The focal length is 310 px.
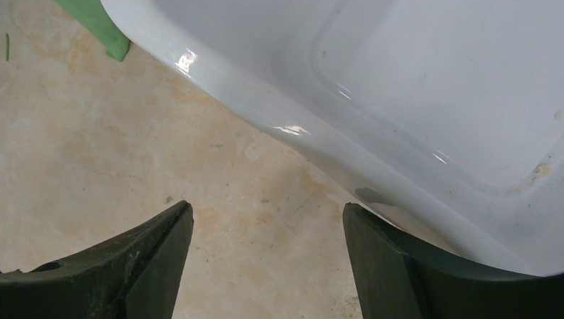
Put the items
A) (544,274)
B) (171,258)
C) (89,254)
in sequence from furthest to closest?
(544,274)
(171,258)
(89,254)

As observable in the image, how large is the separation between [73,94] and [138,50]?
7.5cm

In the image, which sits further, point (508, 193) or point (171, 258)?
point (508, 193)

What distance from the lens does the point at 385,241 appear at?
0.096m

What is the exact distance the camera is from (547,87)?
23.0 centimetres

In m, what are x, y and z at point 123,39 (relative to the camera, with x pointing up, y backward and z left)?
(0.105, -0.268, 0.138)

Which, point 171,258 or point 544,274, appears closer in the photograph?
point 171,258

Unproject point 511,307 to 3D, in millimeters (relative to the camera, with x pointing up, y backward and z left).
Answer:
(-24, -50, -37)

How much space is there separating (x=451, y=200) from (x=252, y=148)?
0.162 metres

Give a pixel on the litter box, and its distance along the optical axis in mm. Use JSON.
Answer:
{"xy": [418, 85], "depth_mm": 242}

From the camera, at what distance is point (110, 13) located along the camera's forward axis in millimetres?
117

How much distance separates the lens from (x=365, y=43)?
247mm

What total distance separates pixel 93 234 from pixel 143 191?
0.208ft

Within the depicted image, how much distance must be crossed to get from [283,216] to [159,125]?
134 mm

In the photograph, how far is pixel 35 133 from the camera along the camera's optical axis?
0.287 metres

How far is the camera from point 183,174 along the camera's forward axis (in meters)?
0.267

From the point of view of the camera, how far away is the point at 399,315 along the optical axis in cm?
8.6

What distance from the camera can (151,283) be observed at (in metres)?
0.097
